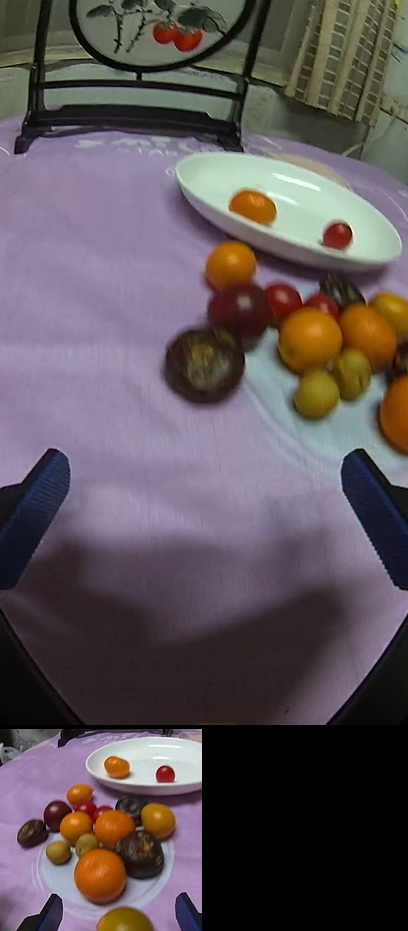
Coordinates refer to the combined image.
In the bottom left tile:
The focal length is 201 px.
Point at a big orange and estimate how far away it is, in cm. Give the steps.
Position in the image: (100, 876)
Opposite edges: (78, 860), (122, 891)
Size in the image = √((122 − 78)² + (891 − 860)²) = 54 px
Real size ≈ 4.6 cm
Depth = focal length × real size ÷ size in the image = 201 × 4.6 ÷ 54 = 17.1 cm
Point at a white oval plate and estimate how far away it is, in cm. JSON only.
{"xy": [188, 752], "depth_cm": 38.2}
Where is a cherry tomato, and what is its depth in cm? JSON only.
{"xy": [165, 774], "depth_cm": 27.9}
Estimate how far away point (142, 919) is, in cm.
13.0
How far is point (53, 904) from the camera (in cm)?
10.2
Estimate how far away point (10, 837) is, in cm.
26.3
